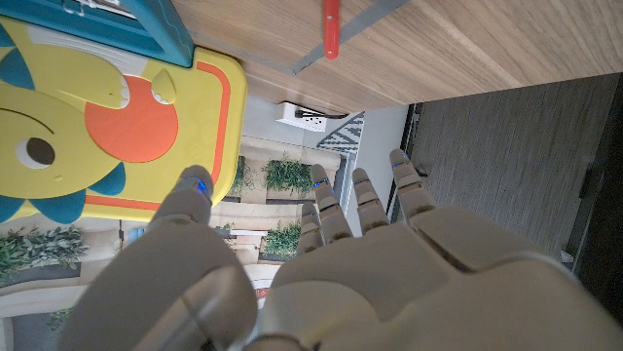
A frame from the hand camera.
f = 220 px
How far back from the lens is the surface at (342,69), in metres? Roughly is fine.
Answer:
0.34 m or so.
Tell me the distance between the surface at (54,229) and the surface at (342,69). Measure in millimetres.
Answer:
About 703 mm.
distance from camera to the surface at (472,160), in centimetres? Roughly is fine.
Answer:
145 cm or so.
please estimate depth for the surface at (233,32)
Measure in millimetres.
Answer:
Roughly 294 mm.
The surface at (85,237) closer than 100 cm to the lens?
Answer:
yes
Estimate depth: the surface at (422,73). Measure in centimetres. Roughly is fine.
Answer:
Approximately 30 cm.
